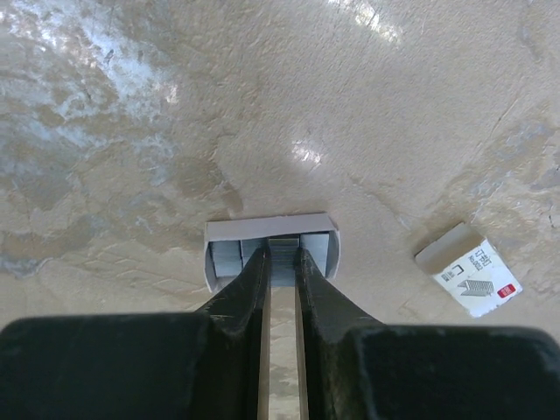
> Measure the width of the tiny whitish staple box at (468,269) from the image. No need to be exact.
3 cm.
> Distance, the tiny whitish staple box at (468,269) to the small grey tray at (269,228)? No need to be exact.
10 cm.
